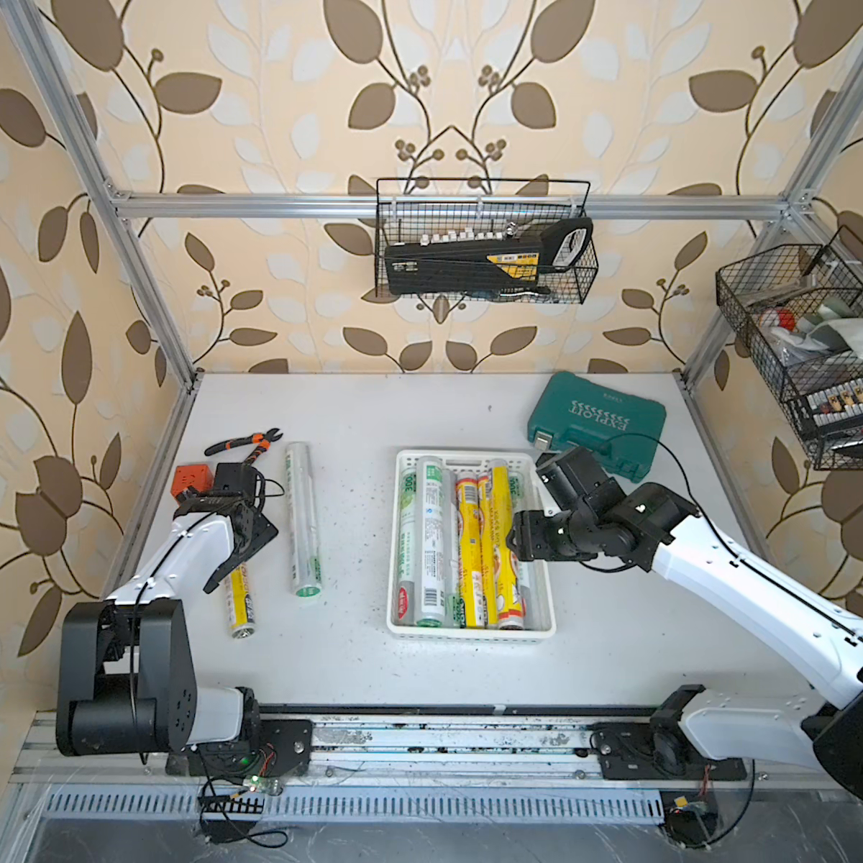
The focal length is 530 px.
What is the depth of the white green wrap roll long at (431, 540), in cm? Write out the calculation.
Physical size: about 30.3 cm
Edge pixels: (431, 454), (431, 627)
Apparent size = 627 - 454 = 173 px
Distance = focal length * physical size / apparent size = 530 * 30.3 / 173 = 92.8 cm
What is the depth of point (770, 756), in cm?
54.1
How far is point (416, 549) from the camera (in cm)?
88.8
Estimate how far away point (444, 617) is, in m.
0.82
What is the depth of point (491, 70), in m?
0.79
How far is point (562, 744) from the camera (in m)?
0.76
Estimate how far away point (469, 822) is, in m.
0.70
